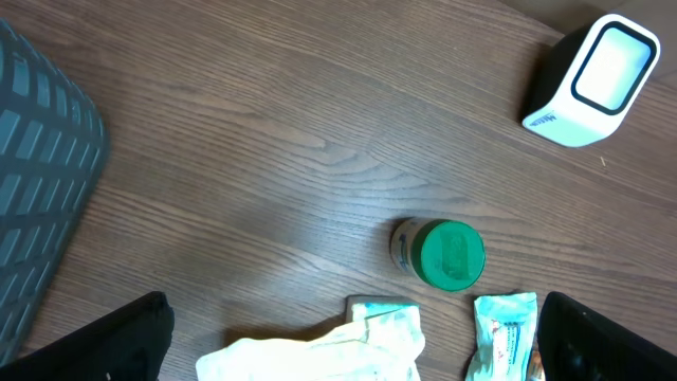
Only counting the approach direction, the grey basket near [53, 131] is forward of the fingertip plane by 5.7 inches.
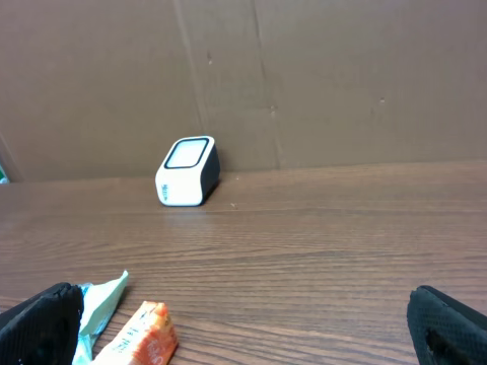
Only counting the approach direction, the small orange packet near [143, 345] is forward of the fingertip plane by 4.5 inches.
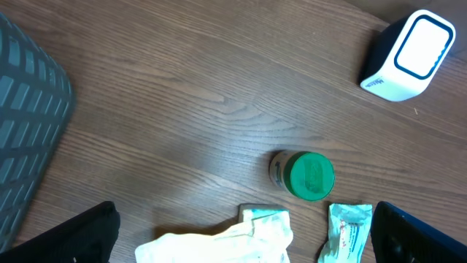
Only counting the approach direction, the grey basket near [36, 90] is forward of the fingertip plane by 5.7 inches.
